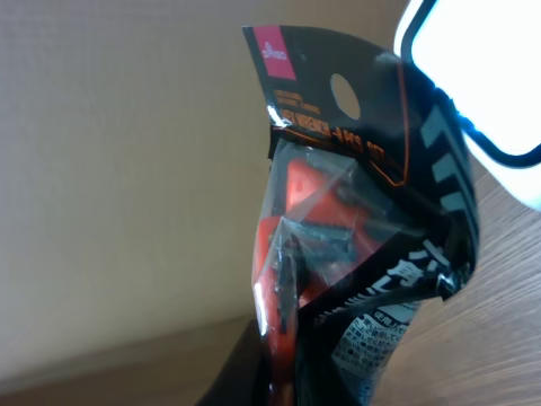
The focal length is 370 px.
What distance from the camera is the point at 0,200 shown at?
0.979ft

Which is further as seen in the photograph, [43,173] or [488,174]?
[43,173]

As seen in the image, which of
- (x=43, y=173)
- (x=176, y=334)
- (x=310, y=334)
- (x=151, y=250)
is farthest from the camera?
(x=176, y=334)

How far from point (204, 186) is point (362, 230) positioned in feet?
0.96

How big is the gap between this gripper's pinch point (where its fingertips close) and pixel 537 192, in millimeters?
133

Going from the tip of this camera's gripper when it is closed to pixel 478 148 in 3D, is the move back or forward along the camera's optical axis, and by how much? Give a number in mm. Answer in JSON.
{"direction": "forward", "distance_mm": 73}

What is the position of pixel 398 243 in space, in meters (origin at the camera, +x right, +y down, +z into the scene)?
(0.030, 0.009, 0.085)

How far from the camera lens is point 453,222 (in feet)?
0.28

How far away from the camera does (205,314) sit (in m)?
0.75

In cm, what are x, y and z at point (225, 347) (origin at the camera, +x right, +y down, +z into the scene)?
(-10.1, 33.0, 83.6)

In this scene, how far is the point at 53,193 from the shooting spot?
31.0 cm

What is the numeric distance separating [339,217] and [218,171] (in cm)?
27.1

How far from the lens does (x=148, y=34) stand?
21.1 centimetres

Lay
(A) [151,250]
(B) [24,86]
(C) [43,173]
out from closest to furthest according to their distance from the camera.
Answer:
(B) [24,86] < (C) [43,173] < (A) [151,250]

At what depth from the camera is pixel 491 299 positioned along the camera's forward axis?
10.02 inches

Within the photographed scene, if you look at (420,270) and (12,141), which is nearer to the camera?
(420,270)

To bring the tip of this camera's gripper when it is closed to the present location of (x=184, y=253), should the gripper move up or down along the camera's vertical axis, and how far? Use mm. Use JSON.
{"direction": "down", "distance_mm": 31}

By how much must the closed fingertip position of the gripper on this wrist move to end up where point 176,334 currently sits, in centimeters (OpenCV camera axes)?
(-21.1, 25.7, 72.2)

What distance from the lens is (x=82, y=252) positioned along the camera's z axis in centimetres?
40.8

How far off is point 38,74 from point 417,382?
0.40 m

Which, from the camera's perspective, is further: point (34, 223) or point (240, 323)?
point (240, 323)

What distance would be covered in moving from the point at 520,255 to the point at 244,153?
0.23 m

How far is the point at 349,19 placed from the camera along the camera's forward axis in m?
0.24

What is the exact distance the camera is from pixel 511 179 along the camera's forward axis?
160 mm

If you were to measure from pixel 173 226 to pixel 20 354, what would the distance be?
46.1 cm

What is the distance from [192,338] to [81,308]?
0.34 m

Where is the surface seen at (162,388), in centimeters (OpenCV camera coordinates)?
(-22.7, 39.3, 77.9)
